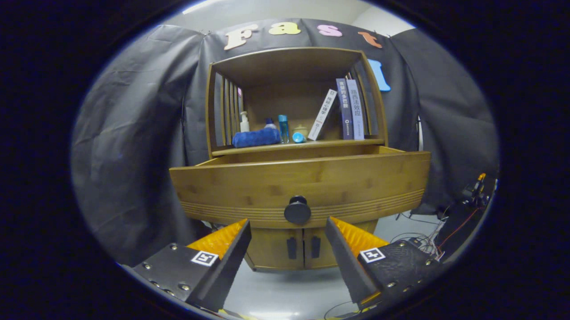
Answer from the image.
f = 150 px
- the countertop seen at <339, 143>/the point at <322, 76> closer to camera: countertop seen at <339, 143>
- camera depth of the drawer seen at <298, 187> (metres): 0.224
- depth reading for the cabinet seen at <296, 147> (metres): 0.401
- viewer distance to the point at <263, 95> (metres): 0.712
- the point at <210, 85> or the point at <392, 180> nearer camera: point at <392, 180>
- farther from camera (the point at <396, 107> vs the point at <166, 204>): point at <396, 107>
